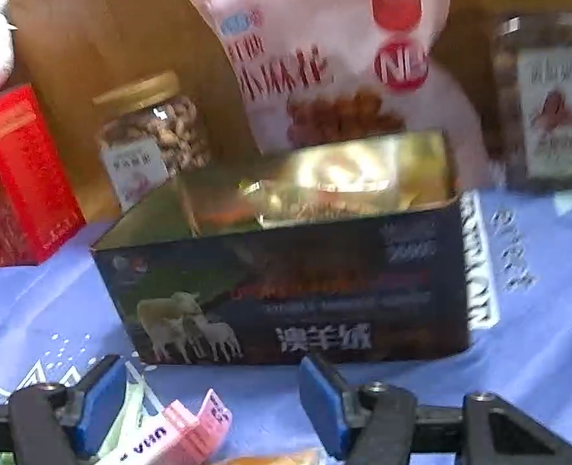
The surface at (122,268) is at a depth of ten inches.
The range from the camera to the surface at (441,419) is three inches.
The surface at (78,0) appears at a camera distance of nineteen inches.
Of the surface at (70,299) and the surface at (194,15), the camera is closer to the surface at (70,299).
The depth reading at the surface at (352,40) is fifteen inches.
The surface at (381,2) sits fourteen inches from the camera.
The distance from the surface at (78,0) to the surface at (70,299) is thirteen inches.
